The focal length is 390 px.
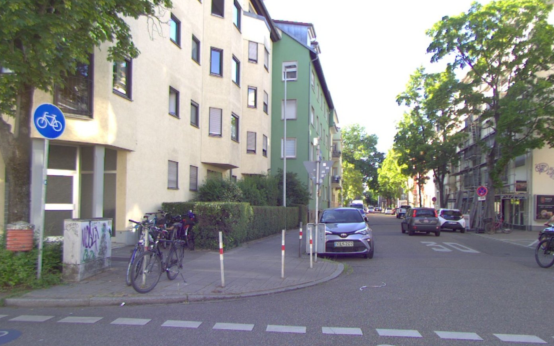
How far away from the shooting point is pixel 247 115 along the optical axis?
24.1m

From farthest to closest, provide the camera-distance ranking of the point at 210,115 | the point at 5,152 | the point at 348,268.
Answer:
the point at 210,115, the point at 348,268, the point at 5,152

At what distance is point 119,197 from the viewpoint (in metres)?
12.1

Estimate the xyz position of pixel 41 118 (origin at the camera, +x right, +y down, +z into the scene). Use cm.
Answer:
(-404, -89, 675)

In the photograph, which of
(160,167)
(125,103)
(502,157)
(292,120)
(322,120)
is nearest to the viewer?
(125,103)

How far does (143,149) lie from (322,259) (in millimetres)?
7122

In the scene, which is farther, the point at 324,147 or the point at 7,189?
the point at 324,147

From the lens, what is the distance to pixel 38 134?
669 cm

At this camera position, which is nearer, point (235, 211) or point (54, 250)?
point (54, 250)

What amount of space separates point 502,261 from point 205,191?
35.8 ft

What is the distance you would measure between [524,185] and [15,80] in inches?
1118

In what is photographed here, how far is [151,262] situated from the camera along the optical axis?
6.75m

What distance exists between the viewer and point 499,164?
24.6 metres

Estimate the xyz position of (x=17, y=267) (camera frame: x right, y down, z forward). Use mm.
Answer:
(-4243, 1483, 6272)

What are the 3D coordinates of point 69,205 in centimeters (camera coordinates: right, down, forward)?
(-662, 100, 1237)

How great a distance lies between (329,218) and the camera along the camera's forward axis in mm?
13718

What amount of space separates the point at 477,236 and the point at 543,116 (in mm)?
8997

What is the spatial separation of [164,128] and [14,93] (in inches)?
306

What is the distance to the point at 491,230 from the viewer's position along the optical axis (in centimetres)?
2319

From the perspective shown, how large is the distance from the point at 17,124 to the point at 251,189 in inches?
501

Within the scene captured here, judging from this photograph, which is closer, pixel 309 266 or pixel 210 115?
pixel 309 266

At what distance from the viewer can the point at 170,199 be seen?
49.4 ft

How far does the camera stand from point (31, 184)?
1011cm
